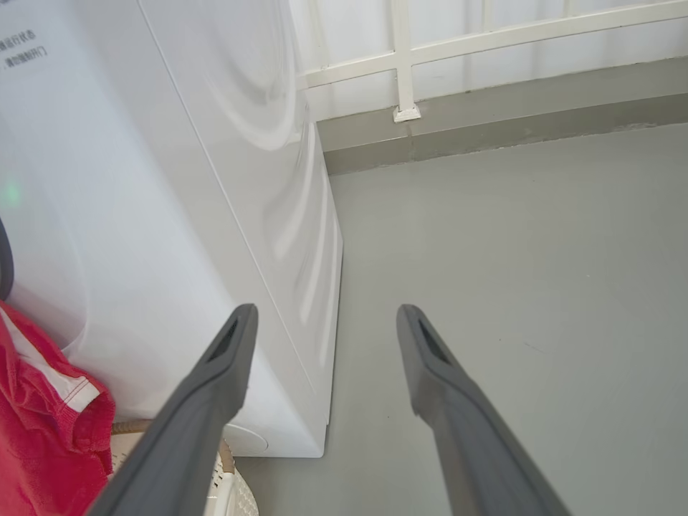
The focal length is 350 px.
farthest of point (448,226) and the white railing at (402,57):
the white railing at (402,57)
